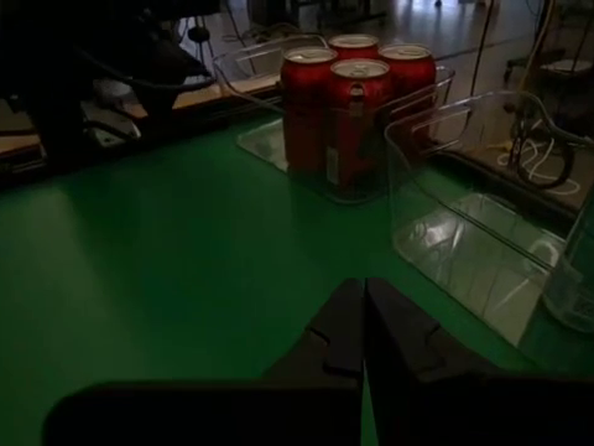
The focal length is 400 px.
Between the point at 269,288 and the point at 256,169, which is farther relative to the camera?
the point at 256,169

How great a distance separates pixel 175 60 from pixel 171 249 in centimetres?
17.4

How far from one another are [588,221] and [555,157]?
2.091 m

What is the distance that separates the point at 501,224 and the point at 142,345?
330mm

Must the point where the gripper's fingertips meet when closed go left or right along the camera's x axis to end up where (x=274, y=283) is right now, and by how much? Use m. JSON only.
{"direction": "left", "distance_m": 0.034}

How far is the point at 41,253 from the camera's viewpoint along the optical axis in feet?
1.264

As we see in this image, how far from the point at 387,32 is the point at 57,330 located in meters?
4.216

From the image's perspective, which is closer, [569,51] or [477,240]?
[477,240]

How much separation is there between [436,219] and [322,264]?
0.418 ft

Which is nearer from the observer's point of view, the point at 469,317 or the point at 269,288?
the point at 469,317

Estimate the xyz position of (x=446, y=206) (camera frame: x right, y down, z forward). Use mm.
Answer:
(151, -17, 401)

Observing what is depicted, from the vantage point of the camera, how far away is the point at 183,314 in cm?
31.5

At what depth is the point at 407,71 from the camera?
381 millimetres

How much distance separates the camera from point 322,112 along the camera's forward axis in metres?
0.393

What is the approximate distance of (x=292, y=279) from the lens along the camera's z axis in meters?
0.339

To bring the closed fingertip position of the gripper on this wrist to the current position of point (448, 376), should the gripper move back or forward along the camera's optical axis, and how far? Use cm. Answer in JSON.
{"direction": "back", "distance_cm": 5.2}

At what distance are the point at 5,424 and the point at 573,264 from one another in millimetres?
379

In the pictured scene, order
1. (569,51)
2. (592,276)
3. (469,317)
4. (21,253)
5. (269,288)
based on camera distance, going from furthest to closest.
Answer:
1. (569,51)
2. (21,253)
3. (269,288)
4. (469,317)
5. (592,276)

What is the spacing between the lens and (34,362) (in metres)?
0.289

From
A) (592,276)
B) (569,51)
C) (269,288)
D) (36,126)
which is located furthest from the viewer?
(569,51)

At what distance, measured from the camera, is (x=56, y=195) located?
1.539ft

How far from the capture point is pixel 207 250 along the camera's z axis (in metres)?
0.374

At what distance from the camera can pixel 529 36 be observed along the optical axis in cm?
348.2

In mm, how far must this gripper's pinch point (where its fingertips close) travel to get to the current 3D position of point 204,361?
204

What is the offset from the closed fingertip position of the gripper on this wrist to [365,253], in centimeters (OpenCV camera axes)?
(4.7, 0.8, 25.0)

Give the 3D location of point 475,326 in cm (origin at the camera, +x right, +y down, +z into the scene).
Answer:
(13.0, 7.5, 28.7)

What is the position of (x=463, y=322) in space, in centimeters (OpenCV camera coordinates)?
(12.3, 7.3, 29.1)
